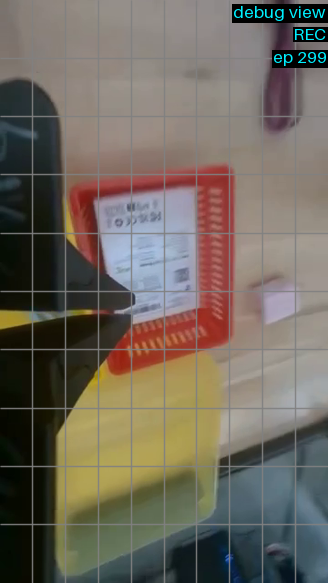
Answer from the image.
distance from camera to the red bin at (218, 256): 25 cm
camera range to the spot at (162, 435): 38 cm
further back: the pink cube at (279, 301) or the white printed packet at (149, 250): the pink cube
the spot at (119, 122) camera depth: 22 cm
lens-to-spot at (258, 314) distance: 35 cm
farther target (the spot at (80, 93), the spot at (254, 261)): the spot at (254, 261)
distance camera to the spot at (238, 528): 222 cm
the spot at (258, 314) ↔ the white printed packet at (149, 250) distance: 17 cm
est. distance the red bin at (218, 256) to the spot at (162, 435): 26 cm
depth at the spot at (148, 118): 23 cm
